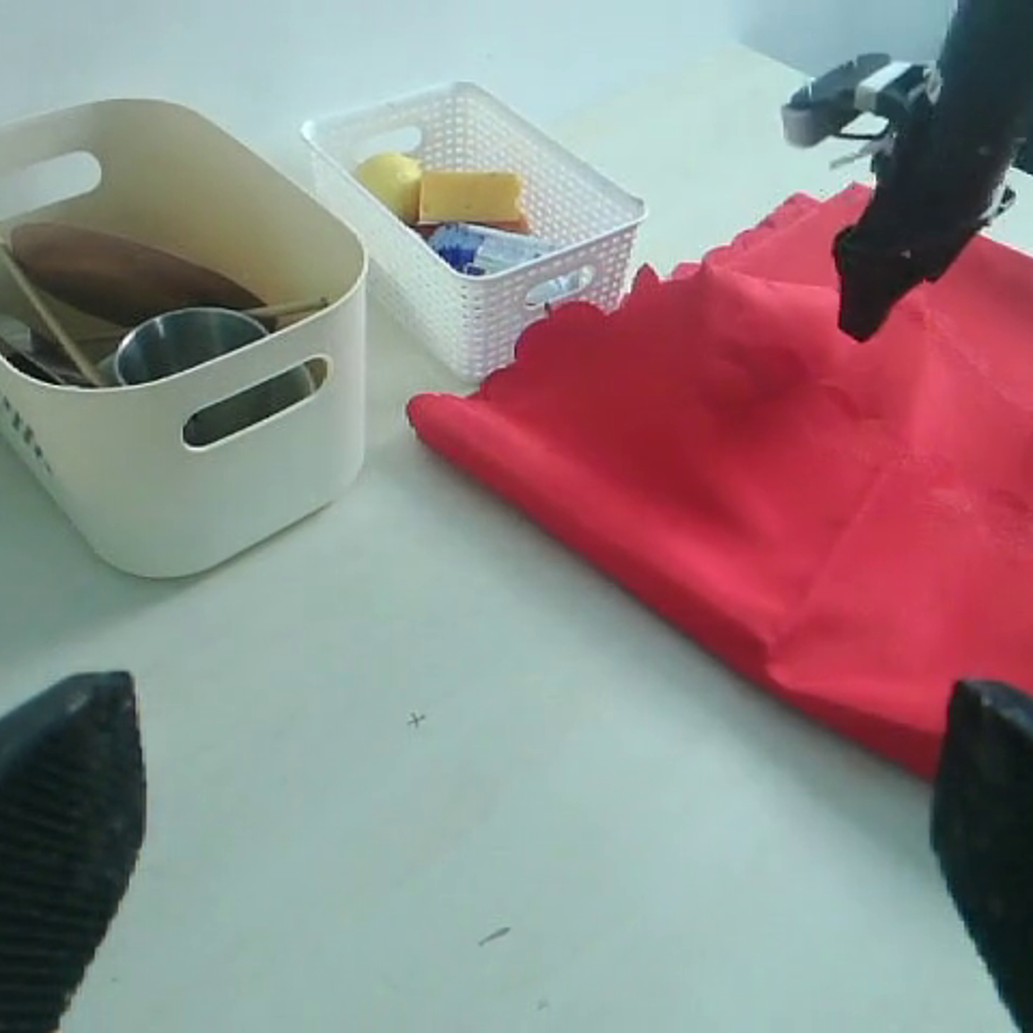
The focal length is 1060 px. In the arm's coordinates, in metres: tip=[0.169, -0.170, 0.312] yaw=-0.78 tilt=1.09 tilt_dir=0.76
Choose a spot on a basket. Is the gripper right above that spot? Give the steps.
Basket: at (164, 506)
Going straight down, the gripper lands: below the picture
Offset right in the picture ≈ -0.159 m
Offset up in the picture ≈ 0.265 m
Picture right, in the arm's axes = (cos(yaw), sin(yaw)) = (cos(-0.78), sin(-0.78)) = (0.711, -0.703)
Picture up, in the arm's axes = (-sin(yaw), cos(yaw)) = (0.703, 0.711)
Move = offset right × picture right + offset up × picture up = -0.159 × (0.711, -0.703) + 0.265 × (0.703, 0.711) = (0.073, 0.300) m
New position = tip + move = (0.169, -0.170) + (0.073, 0.300) = (0.242, 0.130) m
Distance to move = √(0.073² + 0.300²) = 0.309 m
Lined up (within 0.02 m)? 0.309 ≥ 0.02, so no
